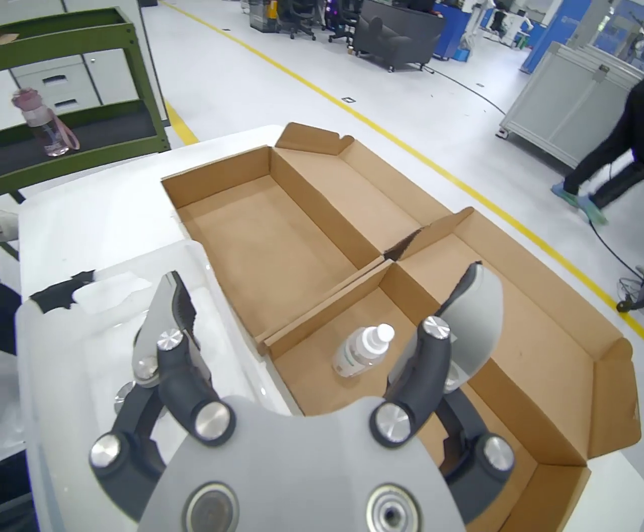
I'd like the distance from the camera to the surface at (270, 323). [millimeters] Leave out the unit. 338
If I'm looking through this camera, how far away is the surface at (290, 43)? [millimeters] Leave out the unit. 3029
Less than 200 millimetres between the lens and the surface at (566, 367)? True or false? False
